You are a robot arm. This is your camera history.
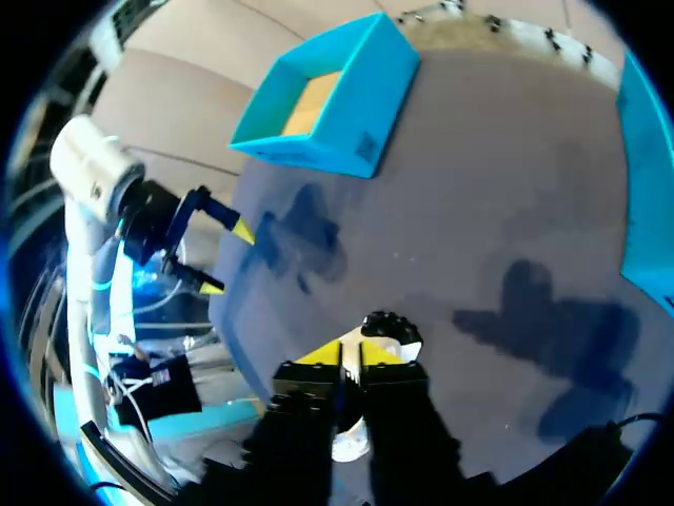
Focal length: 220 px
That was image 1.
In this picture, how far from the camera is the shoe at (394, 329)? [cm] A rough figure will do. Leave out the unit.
27

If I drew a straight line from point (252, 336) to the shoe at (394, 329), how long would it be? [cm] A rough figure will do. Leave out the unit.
44

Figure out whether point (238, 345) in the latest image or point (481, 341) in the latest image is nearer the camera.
point (481, 341) in the latest image

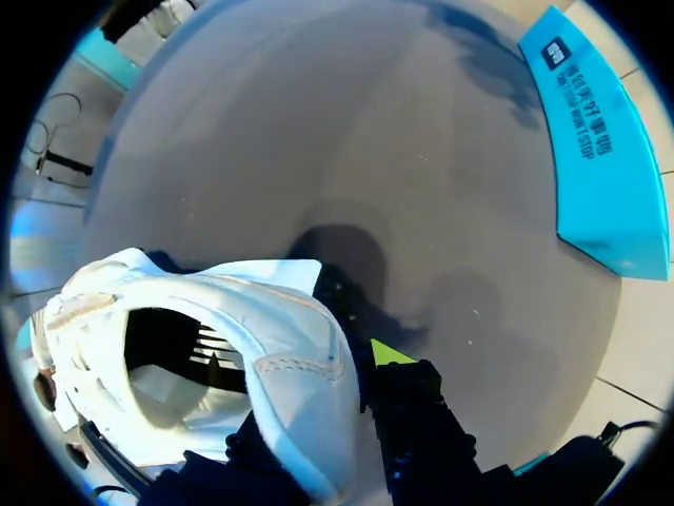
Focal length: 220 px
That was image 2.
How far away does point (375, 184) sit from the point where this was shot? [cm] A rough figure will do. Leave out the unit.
15

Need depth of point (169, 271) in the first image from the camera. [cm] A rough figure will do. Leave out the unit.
23

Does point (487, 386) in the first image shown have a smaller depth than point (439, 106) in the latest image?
no

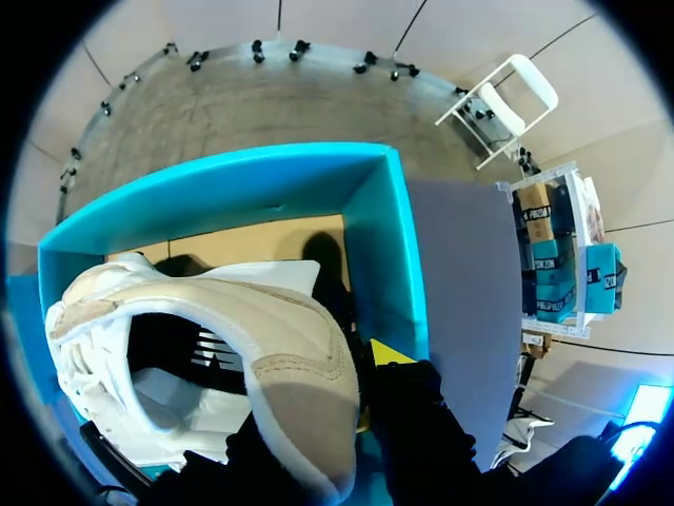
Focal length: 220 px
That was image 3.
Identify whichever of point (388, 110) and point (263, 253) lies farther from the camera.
point (388, 110)

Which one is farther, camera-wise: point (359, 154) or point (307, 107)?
point (307, 107)

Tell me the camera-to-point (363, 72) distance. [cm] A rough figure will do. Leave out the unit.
115

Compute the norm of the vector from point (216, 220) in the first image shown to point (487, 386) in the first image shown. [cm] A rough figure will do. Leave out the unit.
41

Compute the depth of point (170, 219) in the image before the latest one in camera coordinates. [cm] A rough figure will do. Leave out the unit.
15

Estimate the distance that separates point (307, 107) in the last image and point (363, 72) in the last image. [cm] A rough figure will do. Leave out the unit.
56

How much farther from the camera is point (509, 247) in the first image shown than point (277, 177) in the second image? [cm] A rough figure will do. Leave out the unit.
7

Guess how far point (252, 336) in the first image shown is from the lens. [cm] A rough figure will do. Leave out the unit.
54

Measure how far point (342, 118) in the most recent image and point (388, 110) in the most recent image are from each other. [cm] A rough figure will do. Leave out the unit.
32

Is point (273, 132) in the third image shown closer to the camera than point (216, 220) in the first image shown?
no

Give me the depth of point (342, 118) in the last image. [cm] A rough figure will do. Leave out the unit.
109

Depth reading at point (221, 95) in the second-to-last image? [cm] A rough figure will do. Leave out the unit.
14

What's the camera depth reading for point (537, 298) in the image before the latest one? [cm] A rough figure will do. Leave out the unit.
16

